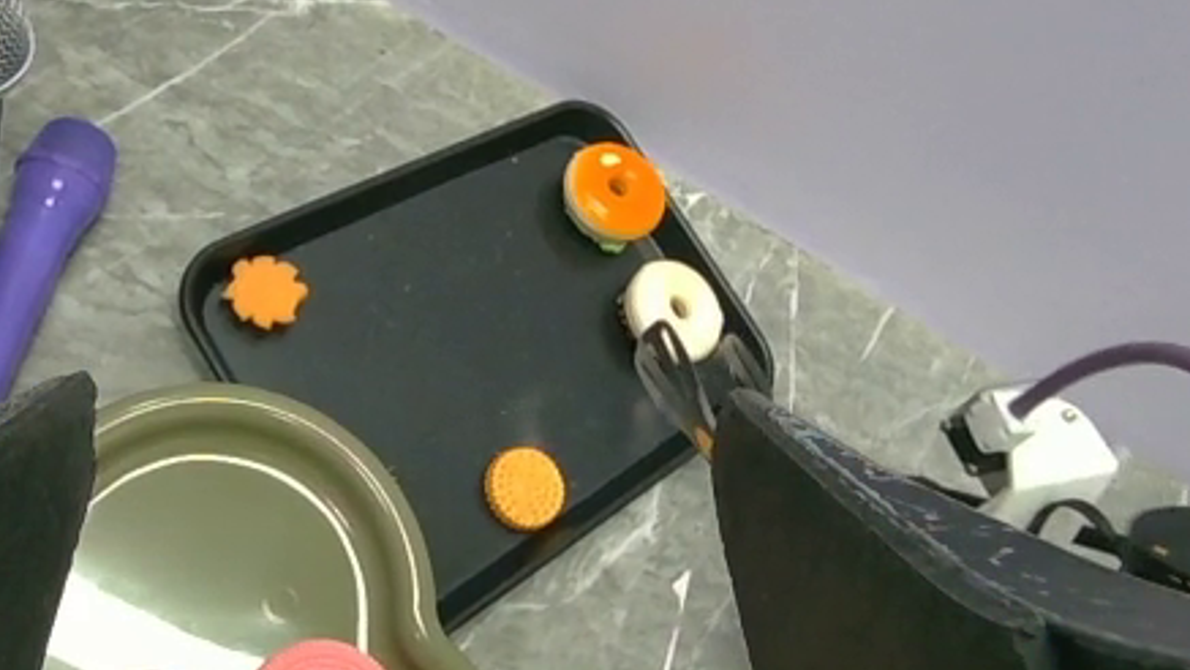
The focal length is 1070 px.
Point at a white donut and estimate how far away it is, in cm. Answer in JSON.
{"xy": [668, 292], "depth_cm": 68.7}
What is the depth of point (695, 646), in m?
0.625
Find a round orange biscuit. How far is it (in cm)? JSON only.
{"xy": [521, 483], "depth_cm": 60.9}
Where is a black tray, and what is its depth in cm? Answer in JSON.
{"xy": [456, 333], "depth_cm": 64.4}
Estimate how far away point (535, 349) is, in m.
0.662
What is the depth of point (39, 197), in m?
0.536
